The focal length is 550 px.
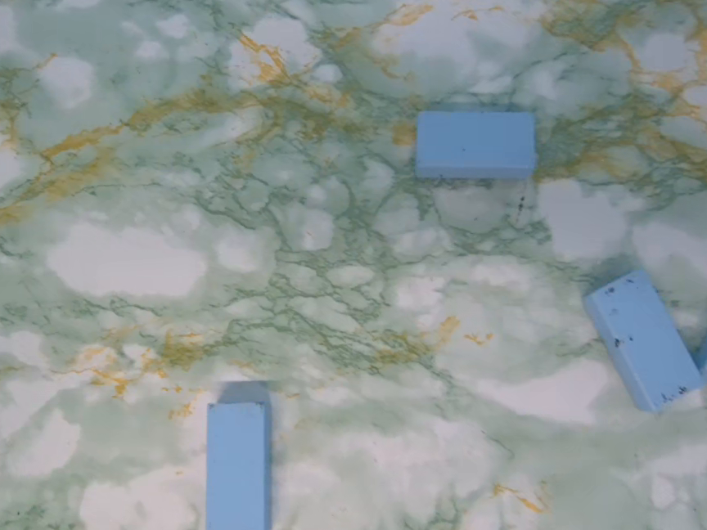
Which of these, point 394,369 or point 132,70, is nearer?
point 394,369

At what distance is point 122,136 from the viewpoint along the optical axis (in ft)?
1.040

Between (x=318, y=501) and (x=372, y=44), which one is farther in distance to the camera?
(x=372, y=44)

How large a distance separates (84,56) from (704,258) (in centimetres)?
35.9

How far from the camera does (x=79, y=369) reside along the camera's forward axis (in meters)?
0.282

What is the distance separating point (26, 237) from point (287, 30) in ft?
0.595

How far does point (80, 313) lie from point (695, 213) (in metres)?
0.332

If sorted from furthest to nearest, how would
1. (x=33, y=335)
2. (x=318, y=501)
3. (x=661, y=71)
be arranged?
(x=661, y=71), (x=33, y=335), (x=318, y=501)

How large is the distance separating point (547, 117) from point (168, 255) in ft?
0.719

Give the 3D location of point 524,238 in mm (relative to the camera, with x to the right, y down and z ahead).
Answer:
(91, -12, 299)

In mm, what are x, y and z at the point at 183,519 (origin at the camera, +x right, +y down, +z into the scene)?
(-84, 119, 261)

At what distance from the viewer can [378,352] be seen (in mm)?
282

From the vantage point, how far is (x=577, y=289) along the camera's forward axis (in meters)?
0.291

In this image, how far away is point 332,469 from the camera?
0.873ft

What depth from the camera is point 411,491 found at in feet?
0.863

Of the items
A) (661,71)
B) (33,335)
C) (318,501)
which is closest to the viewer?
(318,501)

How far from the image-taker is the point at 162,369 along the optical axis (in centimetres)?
28.1

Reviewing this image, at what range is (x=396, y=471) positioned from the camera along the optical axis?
0.871 ft

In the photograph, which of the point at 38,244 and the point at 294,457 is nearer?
the point at 294,457

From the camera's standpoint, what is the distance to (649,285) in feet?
0.905

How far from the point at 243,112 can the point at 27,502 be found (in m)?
0.224

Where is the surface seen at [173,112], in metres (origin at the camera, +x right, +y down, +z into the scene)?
(-0.101, -0.078, 0.321)

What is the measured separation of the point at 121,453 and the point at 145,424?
18mm
